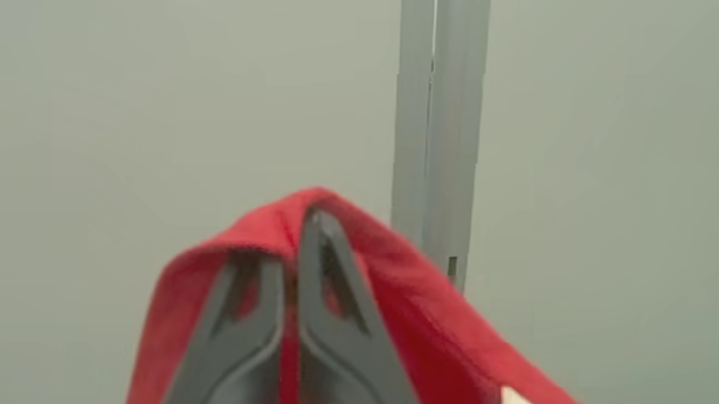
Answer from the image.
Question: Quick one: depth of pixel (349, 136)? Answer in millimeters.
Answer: Roughly 510 millimeters from the viewpoint.

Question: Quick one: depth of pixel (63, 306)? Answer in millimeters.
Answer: Roughly 429 millimeters from the viewpoint.

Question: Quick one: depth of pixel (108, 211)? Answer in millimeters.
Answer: Roughly 433 millimeters from the viewpoint.

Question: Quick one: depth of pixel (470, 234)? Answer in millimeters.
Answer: Roughly 580 millimeters from the viewpoint.

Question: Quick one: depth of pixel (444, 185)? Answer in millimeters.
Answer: Roughly 562 millimeters from the viewpoint.

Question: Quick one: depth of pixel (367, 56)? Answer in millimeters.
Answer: Roughly 505 millimeters from the viewpoint.

